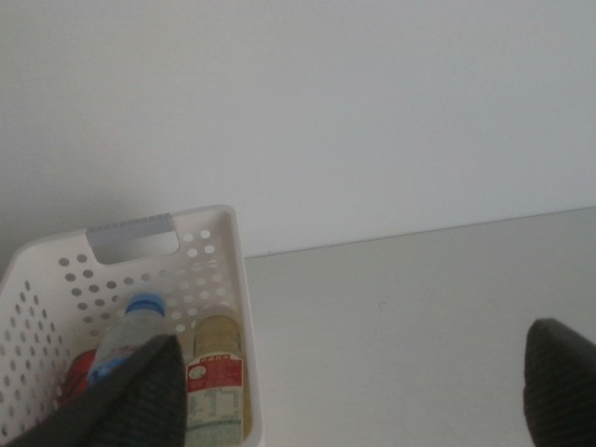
Relative to the camera, the yellow green-labelled bottle at 217,371 sits at a depth of 43.4 cm.
Laterally, the yellow green-labelled bottle at 217,371 lies away from the gripper tips by 10.0 cm to the left.
